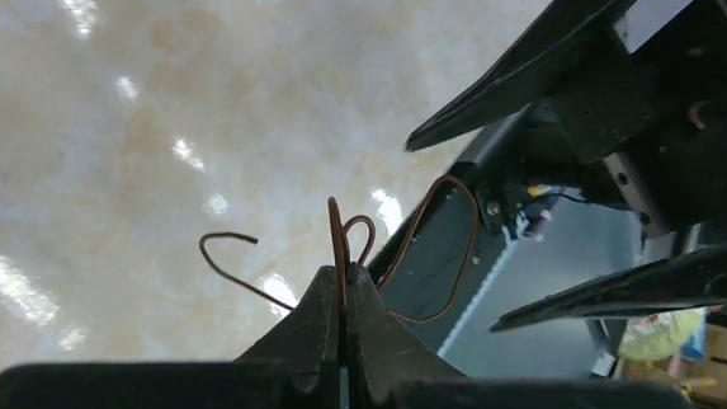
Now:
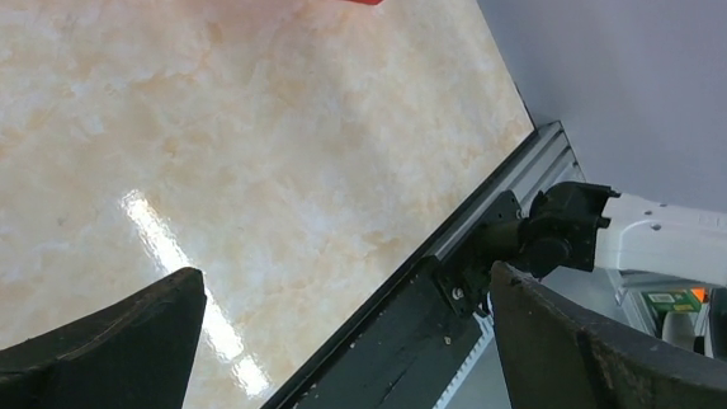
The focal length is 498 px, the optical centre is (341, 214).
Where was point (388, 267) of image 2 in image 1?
[426, 184]
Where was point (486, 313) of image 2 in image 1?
[514, 226]
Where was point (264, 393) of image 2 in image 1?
hidden
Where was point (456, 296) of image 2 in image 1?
[491, 211]
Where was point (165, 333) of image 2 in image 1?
on the gripper
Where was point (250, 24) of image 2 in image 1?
out of view
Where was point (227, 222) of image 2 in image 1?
[246, 148]
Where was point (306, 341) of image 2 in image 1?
hidden
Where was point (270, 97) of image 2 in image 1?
out of view
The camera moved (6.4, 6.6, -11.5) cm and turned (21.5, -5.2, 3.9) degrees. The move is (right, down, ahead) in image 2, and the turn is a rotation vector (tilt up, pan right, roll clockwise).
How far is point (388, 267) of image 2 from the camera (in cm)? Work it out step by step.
Same point in image 1: (426, 184)
Lens distortion: small
With the camera's turn undone = (426, 184) rotated by (-21.5, 5.2, -3.9) degrees = (483, 370)
Parallax in y = 370 - 267 = 103 px
Pixels from centre = 370 - 214 = 156 px
Depth = (focal length × move down - pixels from centre × move ahead) / parallax = (498 × 6.6 - 156 × (-11.5)) / 103 = (3286.8 - (-1794)) / 103 = 5080.8 / 103 = 49.3 cm
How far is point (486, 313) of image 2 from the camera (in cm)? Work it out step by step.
Same point in image 1: (514, 226)
Lens distortion: small
With the camera's turn undone = (514, 226) rotated by (-21.5, 5.2, -3.9) degrees = (591, 413)
Parallax in x = 591 - 486 = 105 px
Pixels from centre = 591 - 341 = 250 px
Depth = (focal length × move right - pixels from centre × move ahead) / parallax = (498 × 6.4 - 250 × (-11.5)) / 105 = (3187.2 - (-2875)) / 105 = 6062.2 / 105 = 57.7 cm
